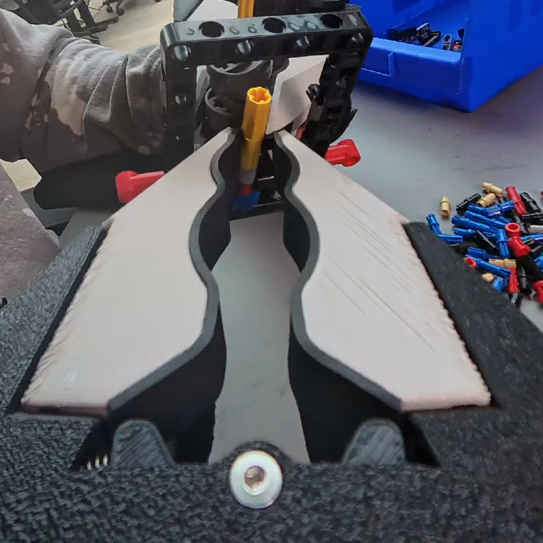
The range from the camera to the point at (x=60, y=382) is 6.9cm.
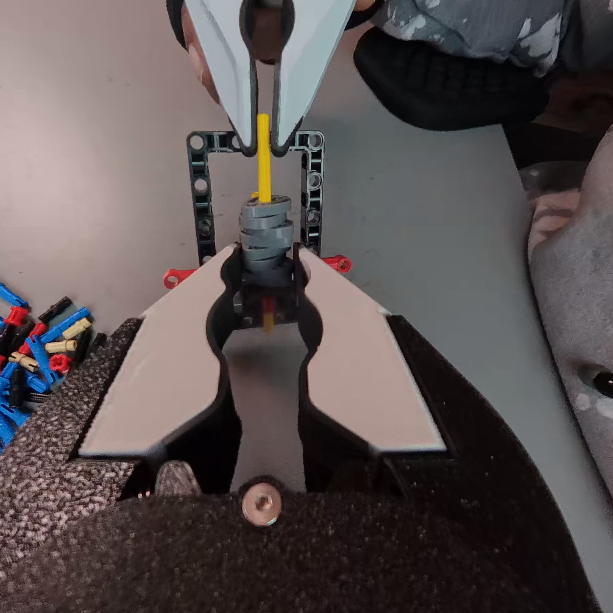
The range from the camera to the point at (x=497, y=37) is 27.2cm.
